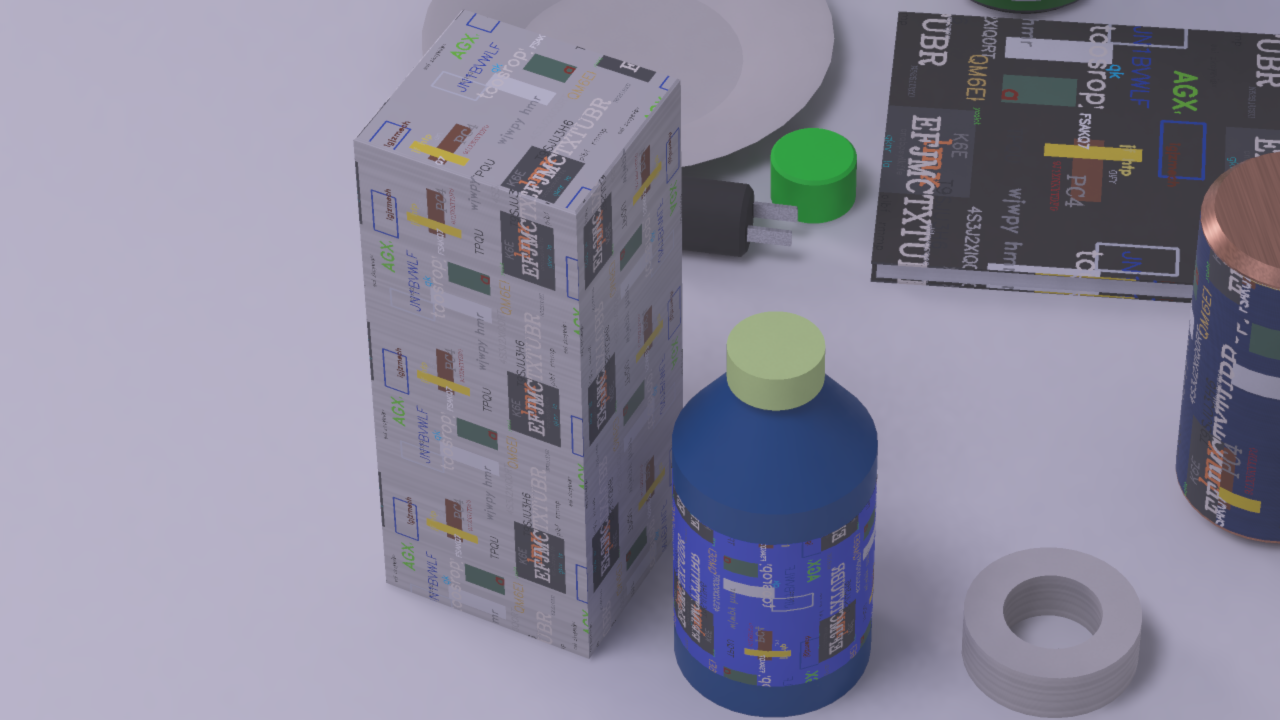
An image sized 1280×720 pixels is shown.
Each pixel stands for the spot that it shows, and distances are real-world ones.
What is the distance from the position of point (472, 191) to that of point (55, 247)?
309mm

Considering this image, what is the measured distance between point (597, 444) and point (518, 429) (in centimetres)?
2.5

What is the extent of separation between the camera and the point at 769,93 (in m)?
1.648

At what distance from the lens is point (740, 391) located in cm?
137.6

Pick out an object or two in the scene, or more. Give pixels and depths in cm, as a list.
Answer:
- bottle (773,526): 138.6 cm
- cylinder (814,174): 160.3 cm

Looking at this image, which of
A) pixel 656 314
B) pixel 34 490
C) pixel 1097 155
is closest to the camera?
pixel 656 314

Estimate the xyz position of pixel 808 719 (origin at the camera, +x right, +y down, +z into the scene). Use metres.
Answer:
(0.054, 0.115, 1.447)

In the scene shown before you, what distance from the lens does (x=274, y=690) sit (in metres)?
1.459

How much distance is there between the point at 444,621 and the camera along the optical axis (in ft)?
4.854

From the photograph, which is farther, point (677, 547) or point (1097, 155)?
point (1097, 155)

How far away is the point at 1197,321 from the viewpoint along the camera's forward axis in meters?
1.459

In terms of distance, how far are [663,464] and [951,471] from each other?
0.365ft

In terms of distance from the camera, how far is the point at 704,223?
1.587 meters

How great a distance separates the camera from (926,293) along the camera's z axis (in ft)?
5.212

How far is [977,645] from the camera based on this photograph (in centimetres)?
144.4

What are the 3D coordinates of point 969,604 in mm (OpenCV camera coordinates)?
(106, 78, 1456)

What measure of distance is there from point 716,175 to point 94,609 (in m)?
0.294

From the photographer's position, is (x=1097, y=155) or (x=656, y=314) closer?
(x=656, y=314)
